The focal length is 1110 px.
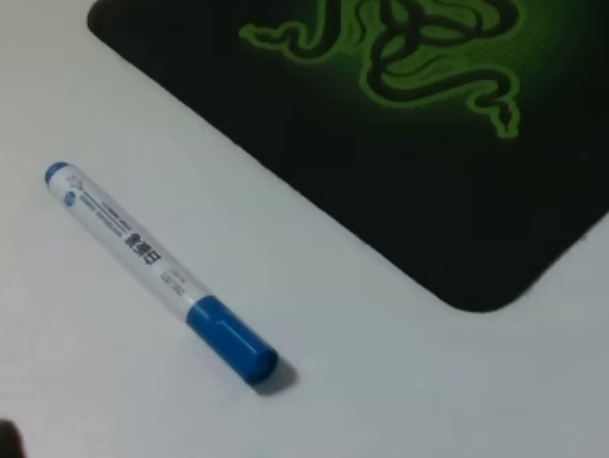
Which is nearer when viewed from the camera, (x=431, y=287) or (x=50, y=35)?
(x=431, y=287)

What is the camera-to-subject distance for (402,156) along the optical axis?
1.592ft

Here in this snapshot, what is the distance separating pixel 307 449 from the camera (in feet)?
1.32

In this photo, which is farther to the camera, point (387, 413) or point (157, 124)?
point (157, 124)

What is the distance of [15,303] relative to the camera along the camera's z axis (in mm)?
464

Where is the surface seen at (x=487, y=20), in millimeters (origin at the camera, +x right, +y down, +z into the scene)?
(89, -101, 534)

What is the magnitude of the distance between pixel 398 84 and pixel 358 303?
0.407 ft

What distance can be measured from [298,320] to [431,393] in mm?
62

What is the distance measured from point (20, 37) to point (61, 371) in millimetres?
204

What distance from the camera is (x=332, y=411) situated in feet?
1.35

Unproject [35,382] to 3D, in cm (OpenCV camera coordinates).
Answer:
(-10.1, 5.8, 43.9)

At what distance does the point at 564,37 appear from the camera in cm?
52.0

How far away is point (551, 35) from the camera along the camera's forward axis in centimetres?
52.2

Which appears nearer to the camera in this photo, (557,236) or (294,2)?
(557,236)

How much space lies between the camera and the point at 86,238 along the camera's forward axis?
1.580 feet

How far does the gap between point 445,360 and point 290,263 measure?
79 millimetres

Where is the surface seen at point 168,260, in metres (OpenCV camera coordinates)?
(-0.054, 0.012, 0.450)

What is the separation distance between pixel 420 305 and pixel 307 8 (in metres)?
0.19

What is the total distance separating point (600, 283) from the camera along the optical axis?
0.43m

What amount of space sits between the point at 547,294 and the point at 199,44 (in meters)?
0.22

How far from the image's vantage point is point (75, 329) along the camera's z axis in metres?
0.45
